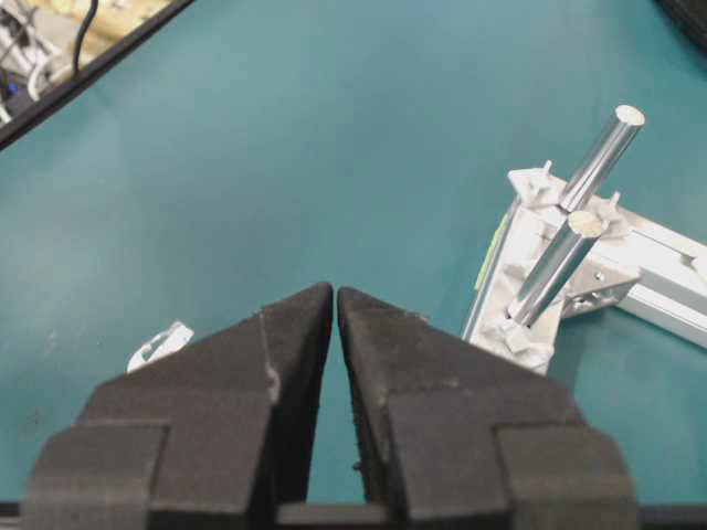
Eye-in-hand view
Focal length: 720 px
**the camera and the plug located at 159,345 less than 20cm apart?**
No.

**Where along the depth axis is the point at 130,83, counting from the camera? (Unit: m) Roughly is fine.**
0.35m.

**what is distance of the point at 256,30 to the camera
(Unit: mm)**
405mm.

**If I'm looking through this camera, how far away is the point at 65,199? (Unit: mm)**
292mm.

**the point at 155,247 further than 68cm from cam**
No.

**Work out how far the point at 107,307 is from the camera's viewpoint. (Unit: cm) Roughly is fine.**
27cm.

